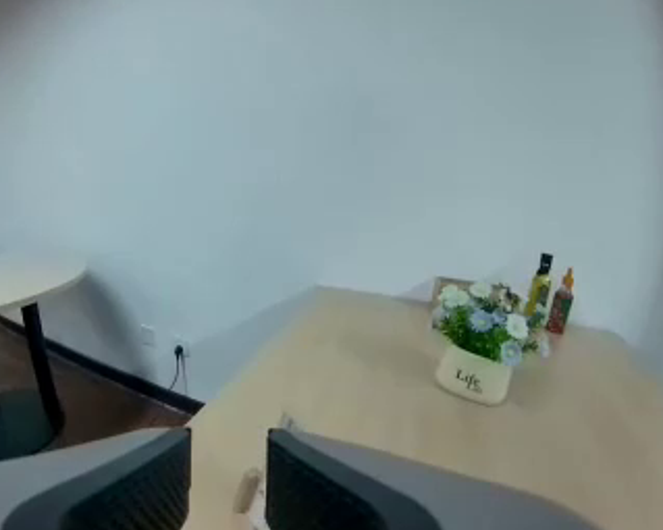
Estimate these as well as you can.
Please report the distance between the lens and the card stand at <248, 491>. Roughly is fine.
252 millimeters
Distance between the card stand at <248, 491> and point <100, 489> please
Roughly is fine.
266 millimeters
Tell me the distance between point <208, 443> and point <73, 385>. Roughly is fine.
1633 millimeters
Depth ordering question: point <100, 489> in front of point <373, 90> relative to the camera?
Yep
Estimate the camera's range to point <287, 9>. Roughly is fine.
872 millimeters
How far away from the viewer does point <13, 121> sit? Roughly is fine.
1142 millimeters
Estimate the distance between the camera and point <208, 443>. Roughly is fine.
330 millimeters
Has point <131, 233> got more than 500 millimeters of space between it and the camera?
Yep
